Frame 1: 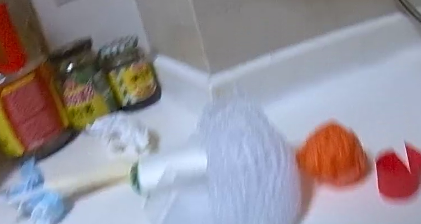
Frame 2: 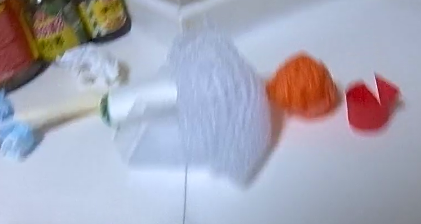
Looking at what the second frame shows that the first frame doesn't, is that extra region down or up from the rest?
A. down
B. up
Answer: A
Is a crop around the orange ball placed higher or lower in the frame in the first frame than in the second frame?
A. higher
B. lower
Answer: B
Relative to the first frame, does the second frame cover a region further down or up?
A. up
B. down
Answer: B
